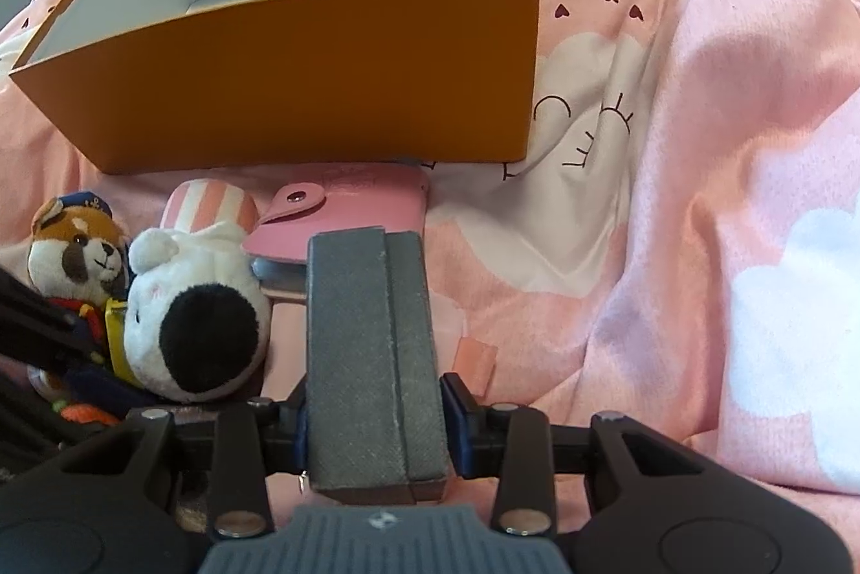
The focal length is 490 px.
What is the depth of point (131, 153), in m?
0.28
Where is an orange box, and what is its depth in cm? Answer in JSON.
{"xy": [321, 70], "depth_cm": 20.9}
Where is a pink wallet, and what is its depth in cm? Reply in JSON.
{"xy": [356, 211], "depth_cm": 23.0}
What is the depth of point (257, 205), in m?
0.27
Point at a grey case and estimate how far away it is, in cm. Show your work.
Position in the image: (369, 350)
Endpoints: (307, 366), (437, 365)
Size in the image = √((437 - 307)² + (366 - 365)²) = 130 px
Real size ≈ 3.1 cm
Depth = focal length × real size / size in the image = 490 × 3.1 / 130 = 11.7 cm
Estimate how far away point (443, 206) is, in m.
0.25
